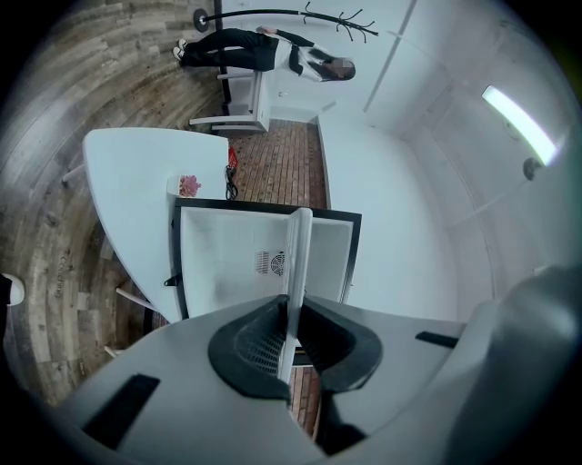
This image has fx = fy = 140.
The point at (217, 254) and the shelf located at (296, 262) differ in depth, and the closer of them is the shelf located at (296, 262).
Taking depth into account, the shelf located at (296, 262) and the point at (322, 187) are 130 centimeters apart.
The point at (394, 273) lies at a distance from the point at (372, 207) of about 60 centimeters.
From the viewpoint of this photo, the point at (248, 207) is 28 centimeters away.
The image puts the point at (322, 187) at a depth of 128 centimeters.
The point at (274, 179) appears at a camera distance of 124 centimeters.
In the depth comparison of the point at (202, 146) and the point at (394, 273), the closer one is the point at (202, 146).
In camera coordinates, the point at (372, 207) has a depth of 112 centimeters.
